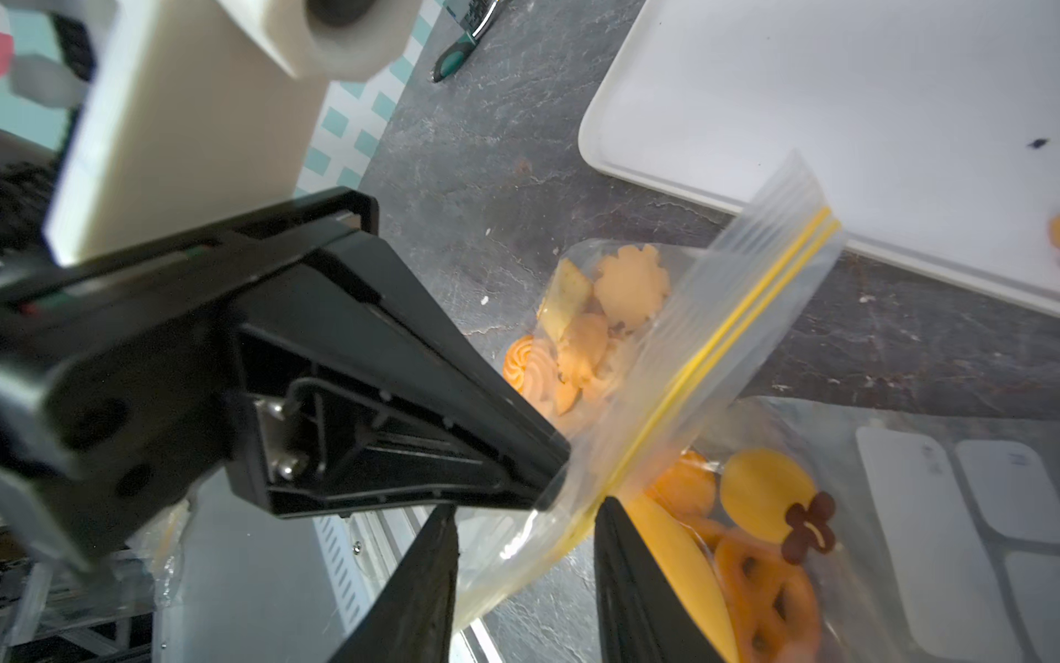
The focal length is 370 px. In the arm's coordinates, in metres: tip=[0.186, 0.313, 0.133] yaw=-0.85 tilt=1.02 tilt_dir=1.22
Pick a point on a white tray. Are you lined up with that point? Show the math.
White tray: at (911, 93)
Spot straight below the gripper: (677, 509)
Error right in the picture ≈ 0.128 m
Error up in the picture ≈ 0.161 m
Picture right, in the arm's axes = (cos(yaw), sin(yaw)) = (cos(-0.85), sin(-0.85)) = (0.660, -0.751)
Picture up, in the arm's axes = (-sin(yaw), cos(yaw)) = (0.751, 0.660)
Move = error right × picture right + error up × picture up = 0.128 × (0.660, -0.751) + 0.161 × (0.751, 0.660) = (0.205, 0.010) m
Target = tip + move = (0.186, 0.313) + (0.205, 0.010) = (0.391, 0.323) m
Distance to move = √(0.205² + 0.010²) = 0.205 m
Lined up (within 0.02 m)? 0.205 ≥ 0.02, so no
